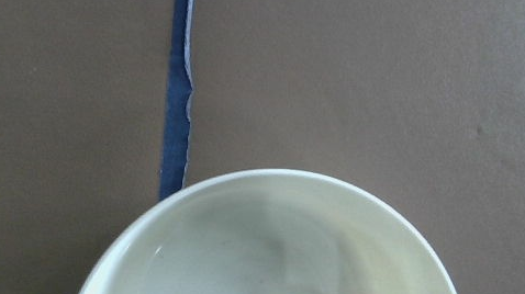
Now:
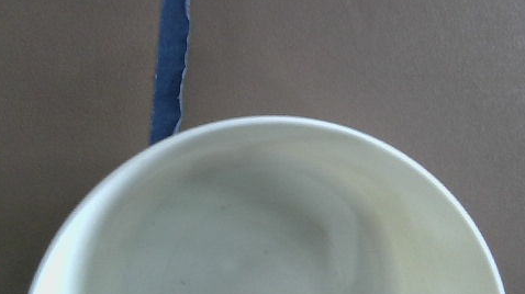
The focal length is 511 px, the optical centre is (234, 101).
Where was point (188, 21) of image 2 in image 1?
[189, 122]
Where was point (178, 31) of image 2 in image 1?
[180, 131]
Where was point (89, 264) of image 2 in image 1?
out of view
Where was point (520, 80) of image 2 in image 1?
[471, 167]
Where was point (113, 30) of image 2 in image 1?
[124, 131]
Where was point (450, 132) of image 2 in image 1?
[414, 213]
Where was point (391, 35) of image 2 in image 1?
[362, 131]
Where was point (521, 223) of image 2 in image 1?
[476, 289]
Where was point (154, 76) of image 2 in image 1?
[159, 171]
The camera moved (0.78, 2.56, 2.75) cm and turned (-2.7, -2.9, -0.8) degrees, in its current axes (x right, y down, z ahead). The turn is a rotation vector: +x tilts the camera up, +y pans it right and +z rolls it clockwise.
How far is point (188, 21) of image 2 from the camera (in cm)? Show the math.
In image 1: (189, 122)
Lens distortion: small
With the camera's turn undone = (189, 122) rotated by (2.7, 2.9, 0.8) degrees = (215, 97)
Disparity in y = 97 − 21 = 76 px
Pixels from centre = 97 − 101 = -4 px
Depth = (focal length × move down − pixels from centre × move ahead) ÷ disparity = (511 × 2.56 − (-4) × 2.75) ÷ 76 = (1308.16 − (-11)) ÷ 76 = 1319.16 ÷ 76 = 17.4 cm
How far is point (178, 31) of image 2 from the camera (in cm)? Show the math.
In image 1: (180, 131)
Lens distortion: small
With the camera's turn undone = (180, 131) rotated by (2.7, 2.9, 0.8) degrees = (206, 106)
Disparity in y = 106 − 31 = 75 px
Pixels from centre = 106 − 101 = 5 px
Depth = (focal length × move down − pixels from centre × move ahead) ÷ disparity = (511 × 2.56 − 5 × 2.75) ÷ 75 = (1308.16 − 13.75) ÷ 75 = 1294.41 ÷ 75 = 17.3 cm
